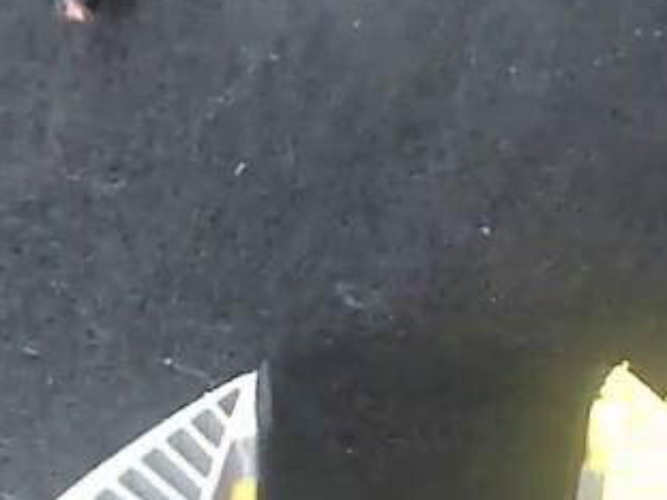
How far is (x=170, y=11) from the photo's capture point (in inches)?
4.74

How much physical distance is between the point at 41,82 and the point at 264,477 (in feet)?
0.188

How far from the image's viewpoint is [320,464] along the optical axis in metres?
0.130

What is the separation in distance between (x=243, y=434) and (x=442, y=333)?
0.032m

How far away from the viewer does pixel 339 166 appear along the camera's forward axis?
0.124 meters

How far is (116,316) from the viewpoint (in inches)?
4.98

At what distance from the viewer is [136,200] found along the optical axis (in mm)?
124

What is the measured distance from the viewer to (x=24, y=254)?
0.411ft

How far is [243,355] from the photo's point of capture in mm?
128

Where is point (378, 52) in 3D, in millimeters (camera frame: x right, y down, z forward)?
(6, -24, 121)

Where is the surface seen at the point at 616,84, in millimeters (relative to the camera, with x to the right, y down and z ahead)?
(36, -21, 122)

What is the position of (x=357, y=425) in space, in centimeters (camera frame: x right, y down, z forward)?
(0.3, 2.3, 12.9)

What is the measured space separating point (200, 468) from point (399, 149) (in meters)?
0.046

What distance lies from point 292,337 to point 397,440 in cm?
2.0

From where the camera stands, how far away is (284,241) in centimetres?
12.5

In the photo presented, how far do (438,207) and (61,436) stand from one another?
5.8 centimetres

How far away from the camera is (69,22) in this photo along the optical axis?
12.1 centimetres

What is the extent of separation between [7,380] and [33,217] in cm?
2.2
